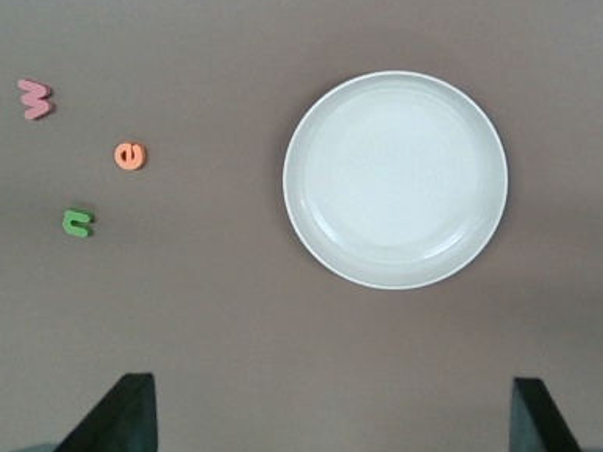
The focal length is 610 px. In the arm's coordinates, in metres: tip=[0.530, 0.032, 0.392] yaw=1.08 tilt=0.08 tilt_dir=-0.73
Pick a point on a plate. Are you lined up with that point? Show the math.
Plate: at (394, 160)
Spot straight below the gripper: (371, 152)
Offset right in the image ≈ 0.021 m
Offset up in the image ≈ -0.007 m
Image right, in the arm's axes = (cos(yaw), sin(yaw)) = (cos(1.08), sin(1.08)) = (0.471, 0.882)
Image up, in the arm's axes = (-sin(yaw), cos(yaw)) = (-0.882, 0.471)
Move = offset right · image right + offset up · image up = 0.021 · (0.471, 0.882) + (-0.007) · (-0.882, 0.471) = (0.016, 0.015) m
Target = tip + move = (0.530, 0.032) + (0.016, 0.015) = (0.546, 0.047) m
Length of the move = √(0.016² + 0.015²) = 0.022 m
Lined up (within 0.02 m)? 0.022 ≥ 0.02, so no
